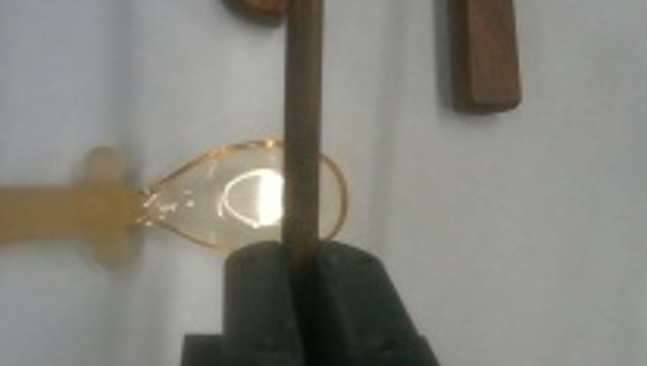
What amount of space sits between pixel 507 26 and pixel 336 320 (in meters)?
0.123

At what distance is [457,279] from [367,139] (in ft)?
0.143

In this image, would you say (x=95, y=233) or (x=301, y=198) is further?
(x=95, y=233)

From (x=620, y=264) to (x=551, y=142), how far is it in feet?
0.128

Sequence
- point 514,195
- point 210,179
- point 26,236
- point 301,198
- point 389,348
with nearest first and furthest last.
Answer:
1. point 389,348
2. point 301,198
3. point 26,236
4. point 210,179
5. point 514,195

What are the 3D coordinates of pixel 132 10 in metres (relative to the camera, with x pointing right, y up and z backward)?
(-0.046, 0.041, -0.162)

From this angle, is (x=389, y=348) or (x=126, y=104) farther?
(x=126, y=104)

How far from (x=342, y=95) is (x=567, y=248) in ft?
0.243

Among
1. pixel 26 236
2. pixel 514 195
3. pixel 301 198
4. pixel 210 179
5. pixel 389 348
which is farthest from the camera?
pixel 514 195

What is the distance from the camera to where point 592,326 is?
7.54 inches

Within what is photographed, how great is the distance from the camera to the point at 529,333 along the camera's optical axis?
18.6 cm

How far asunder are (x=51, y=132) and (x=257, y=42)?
2.14 inches

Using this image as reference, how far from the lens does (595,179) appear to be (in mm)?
195

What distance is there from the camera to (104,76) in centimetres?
15.9

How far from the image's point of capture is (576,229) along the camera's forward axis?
0.630 feet

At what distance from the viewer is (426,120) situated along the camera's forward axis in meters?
0.182

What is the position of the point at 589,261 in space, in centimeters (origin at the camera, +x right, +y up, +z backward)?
(7.1, -2.2, -19.2)

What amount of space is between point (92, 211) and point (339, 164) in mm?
62

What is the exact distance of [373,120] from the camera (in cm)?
17.7

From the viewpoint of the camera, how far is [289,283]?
0.283 ft

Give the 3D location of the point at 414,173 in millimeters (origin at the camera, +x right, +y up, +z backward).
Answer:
(23, 2, -180)

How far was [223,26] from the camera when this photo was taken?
0.168 metres

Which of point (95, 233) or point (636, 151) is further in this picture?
point (636, 151)
